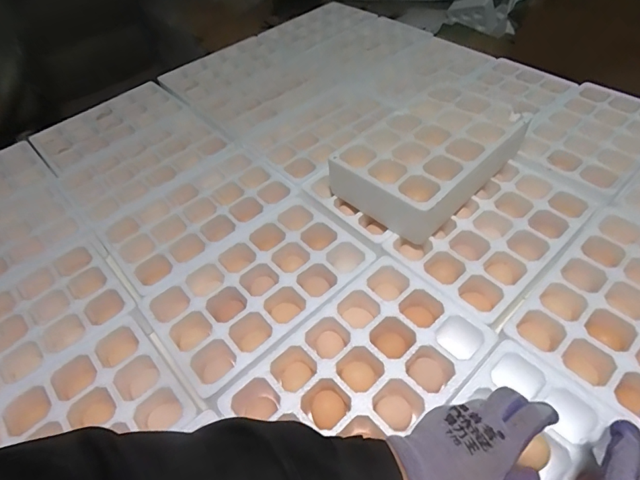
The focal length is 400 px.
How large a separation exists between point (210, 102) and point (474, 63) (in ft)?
2.01

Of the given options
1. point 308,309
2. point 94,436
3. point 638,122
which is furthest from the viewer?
point 638,122

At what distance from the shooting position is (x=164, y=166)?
760mm

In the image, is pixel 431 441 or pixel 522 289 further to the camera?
pixel 522 289

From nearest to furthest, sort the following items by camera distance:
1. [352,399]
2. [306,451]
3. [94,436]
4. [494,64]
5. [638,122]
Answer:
1. [94,436]
2. [306,451]
3. [352,399]
4. [638,122]
5. [494,64]

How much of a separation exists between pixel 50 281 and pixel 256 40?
80.3 cm

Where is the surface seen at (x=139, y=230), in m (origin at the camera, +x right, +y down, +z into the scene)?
(-0.291, -0.015, 0.641)

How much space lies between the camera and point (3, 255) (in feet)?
2.10

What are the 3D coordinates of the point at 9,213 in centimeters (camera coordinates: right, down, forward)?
(-54.6, -4.6, 70.1)

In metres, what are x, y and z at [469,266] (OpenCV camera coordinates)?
(0.206, 0.036, 0.548)

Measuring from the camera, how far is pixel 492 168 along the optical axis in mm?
632

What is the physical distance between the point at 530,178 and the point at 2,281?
84.6cm

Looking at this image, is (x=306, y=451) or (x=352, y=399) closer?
(x=306, y=451)

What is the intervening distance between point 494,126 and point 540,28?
1.00 meters

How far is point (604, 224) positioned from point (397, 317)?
1.150 feet

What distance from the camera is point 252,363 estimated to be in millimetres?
478

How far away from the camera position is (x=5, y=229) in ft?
2.21

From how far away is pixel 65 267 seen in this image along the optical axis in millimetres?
614

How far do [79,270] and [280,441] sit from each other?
467mm

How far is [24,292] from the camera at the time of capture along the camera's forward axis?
1.940 feet

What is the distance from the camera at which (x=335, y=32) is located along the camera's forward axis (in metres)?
1.10

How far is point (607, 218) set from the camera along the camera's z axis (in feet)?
1.94

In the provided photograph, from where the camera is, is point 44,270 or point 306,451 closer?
point 306,451
